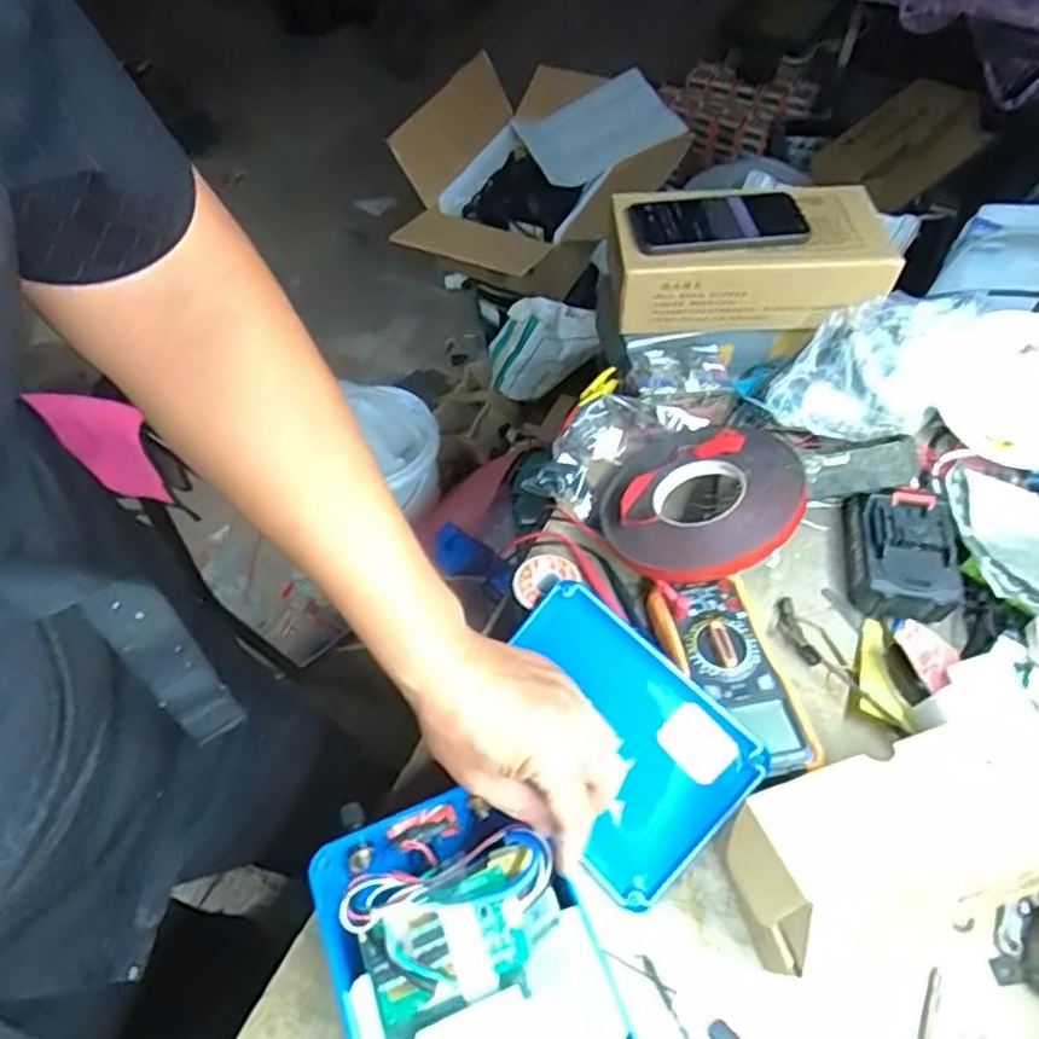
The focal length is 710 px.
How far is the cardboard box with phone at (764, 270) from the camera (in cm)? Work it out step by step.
Edge pixels: (612, 265), (902, 256)
True span across the view ~ 28.8 cm
Apparent span = sqrt((902 - 612)**2 + (265 - 256)**2) = 290 px
Depth = focal length * true span / apparent span = 710 * 28.8 / 290 = 70.5 cm
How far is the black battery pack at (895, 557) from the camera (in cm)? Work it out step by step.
Edge pixels: (896, 492), (896, 619)
True span across the view ~ 10.9 cm
Apparent span = 619 - 492 = 127 px
Depth = focal length * true span / apparent span = 710 * 10.9 / 127 = 60.9 cm
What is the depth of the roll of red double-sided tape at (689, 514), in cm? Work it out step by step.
Edge pixels: (596, 505), (807, 505)
True span across the view ~ 17.9 cm
Apparent span = 807 - 596 = 211 px
Depth = focal length * true span / apparent span = 710 * 17.9 / 211 = 60.2 cm
